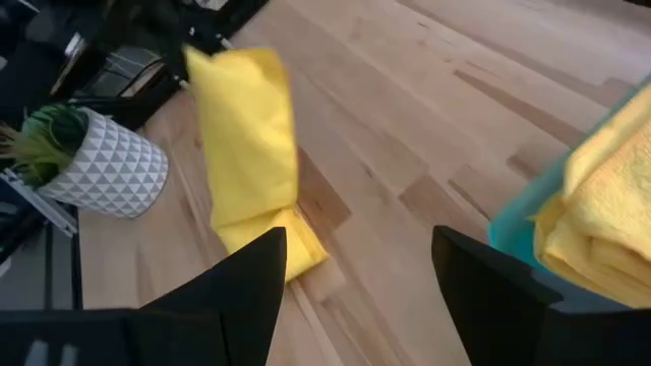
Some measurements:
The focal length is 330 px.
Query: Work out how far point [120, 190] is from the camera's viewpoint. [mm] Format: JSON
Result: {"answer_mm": 463}
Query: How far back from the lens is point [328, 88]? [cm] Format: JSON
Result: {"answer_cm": 43.2}
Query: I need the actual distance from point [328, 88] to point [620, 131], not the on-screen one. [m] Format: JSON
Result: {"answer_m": 0.308}
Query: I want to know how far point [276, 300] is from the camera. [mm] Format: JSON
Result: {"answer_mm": 93}
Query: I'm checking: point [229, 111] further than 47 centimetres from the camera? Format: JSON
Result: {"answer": false}
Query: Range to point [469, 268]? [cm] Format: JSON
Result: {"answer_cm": 8.1}
